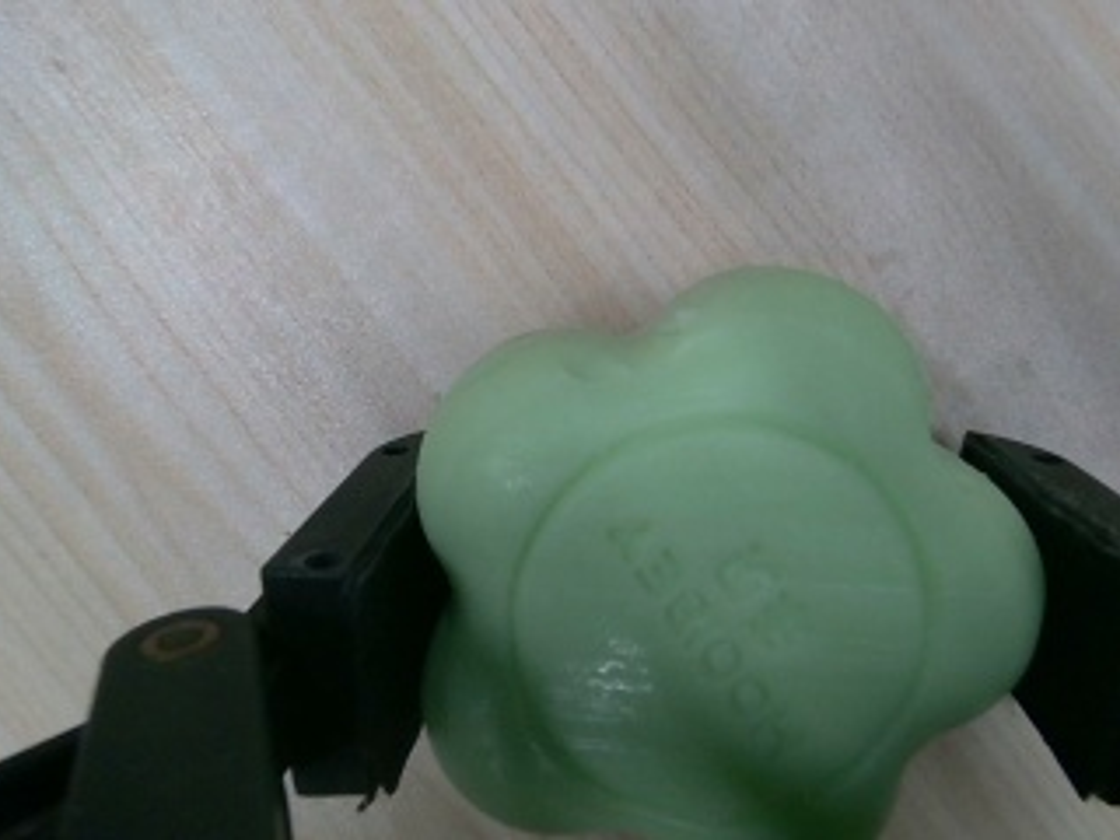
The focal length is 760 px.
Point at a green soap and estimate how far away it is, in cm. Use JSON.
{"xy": [743, 568], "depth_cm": 6.6}
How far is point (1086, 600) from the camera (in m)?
0.07
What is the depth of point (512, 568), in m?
0.07
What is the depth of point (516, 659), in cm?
7.1
